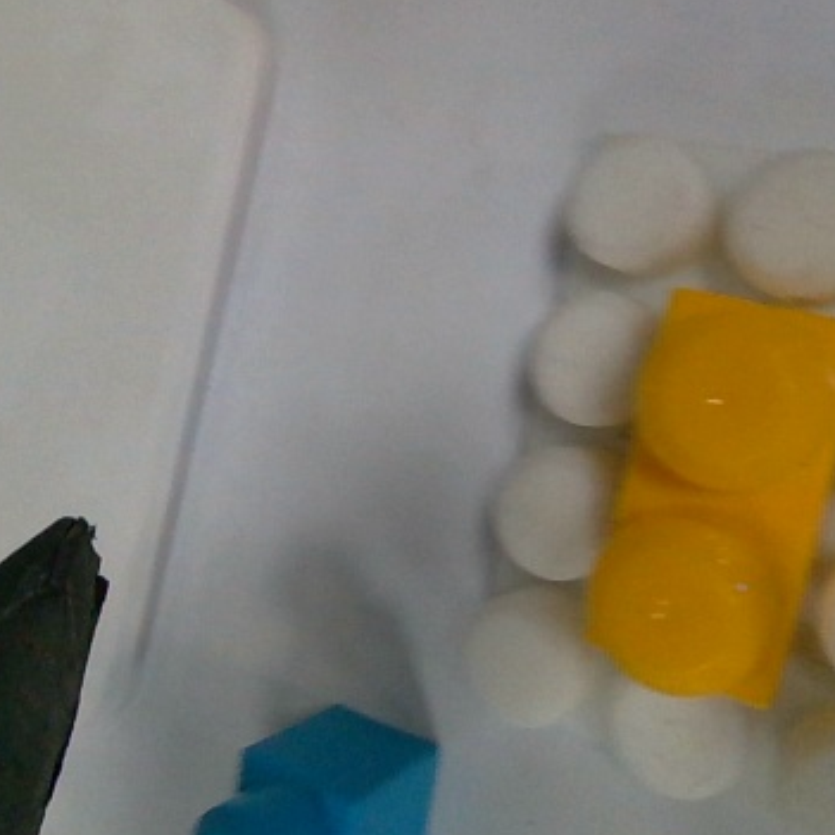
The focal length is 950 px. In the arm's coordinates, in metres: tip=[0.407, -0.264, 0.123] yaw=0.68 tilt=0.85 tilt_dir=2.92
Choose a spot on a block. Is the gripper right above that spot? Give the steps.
Block: at (719, 500)
Going straight down, the gripper lands at: (666, 532)
Error right in the image ≈ 0.006 m
Error up in the image ≈ 0.006 m
Image right, in the arm's axes = (cos(yaw), sin(yaw)) = (cos(0.68), sin(0.68)) = (0.778, 0.629)
Image up, in the arm's axes = (-sin(yaw), cos(yaw)) = (-0.629, 0.778)
Move = error right × image right + error up × image up = 0.006 × (0.778, 0.629) + 0.006 × (-0.629, 0.778) = (0.001, 0.008) m
Goal = tip + move = (0.407, -0.264) + (0.001, 0.008) = (0.408, -0.256) m
Length of the move = √(0.001² + 0.008²) = 0.008 m
Lined up (within 0.02 m)? 0.008 < 0.02, so yes
